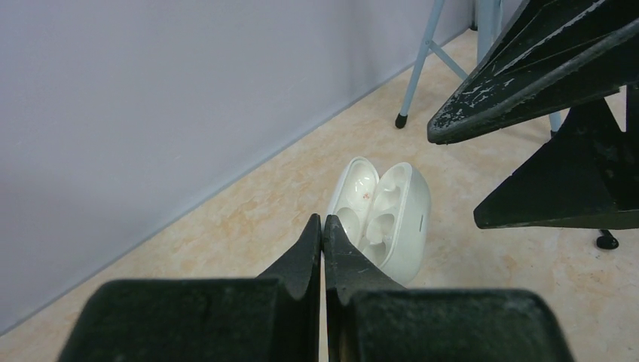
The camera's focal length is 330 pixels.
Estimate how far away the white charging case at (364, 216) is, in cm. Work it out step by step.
Real span ≈ 4.8 cm
Edge pixels: (327, 211), (427, 226)
Span in pixels = √((427 - 327)² + (226 - 211)²) = 101 px
Distance = focal length × real span / span in pixels = 330 × 4.8 / 101 = 15.7 cm
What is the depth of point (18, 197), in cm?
47.9
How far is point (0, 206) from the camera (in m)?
0.474
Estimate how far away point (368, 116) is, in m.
0.649
